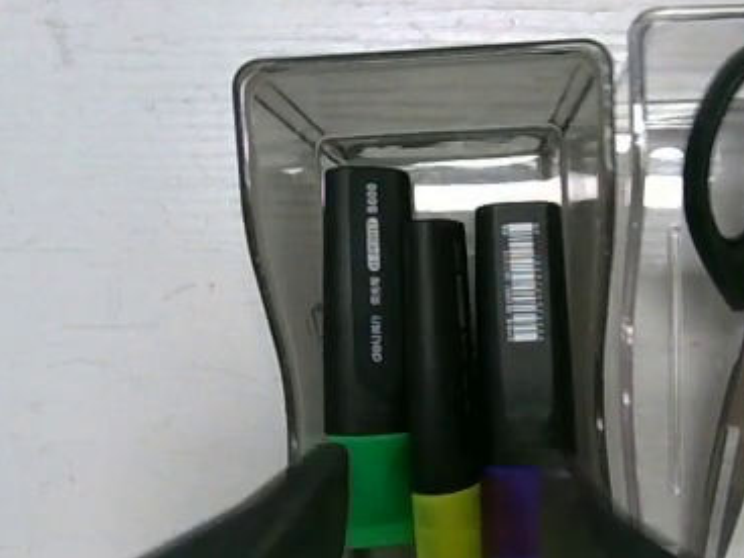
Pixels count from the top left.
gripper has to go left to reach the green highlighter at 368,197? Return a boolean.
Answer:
true
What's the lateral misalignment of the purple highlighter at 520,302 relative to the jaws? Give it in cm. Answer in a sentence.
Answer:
To line the gripper up with the purple highlighter at 520,302, it needs to move 1.9 centimetres right.
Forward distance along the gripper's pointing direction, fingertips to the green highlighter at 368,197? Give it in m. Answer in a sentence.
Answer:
The green highlighter at 368,197 lies ahead of the gripper tips, along the gripper axis, by 0.092 metres.
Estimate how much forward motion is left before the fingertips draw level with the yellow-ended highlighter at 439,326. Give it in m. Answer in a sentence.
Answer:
Looking down the gripper's axis, the fingertips are behind the yellow-ended highlighter at 439,326 by 0.066 metres.
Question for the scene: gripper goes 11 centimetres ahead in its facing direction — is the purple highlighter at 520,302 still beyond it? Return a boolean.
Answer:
false
